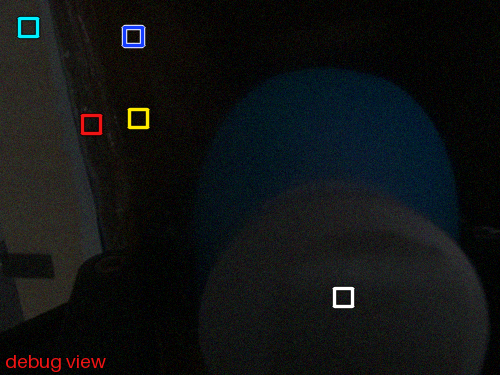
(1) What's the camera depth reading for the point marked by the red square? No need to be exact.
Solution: 68 millimeters
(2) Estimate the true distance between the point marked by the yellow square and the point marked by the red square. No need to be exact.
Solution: 11 millimeters
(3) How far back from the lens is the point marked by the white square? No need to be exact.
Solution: 51 millimeters
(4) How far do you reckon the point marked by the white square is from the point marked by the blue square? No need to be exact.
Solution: 76 millimeters
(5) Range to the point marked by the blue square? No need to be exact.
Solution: 84 millimeters
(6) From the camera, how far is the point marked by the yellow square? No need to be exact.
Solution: 77 millimeters
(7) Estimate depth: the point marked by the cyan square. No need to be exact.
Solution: 259 millimeters
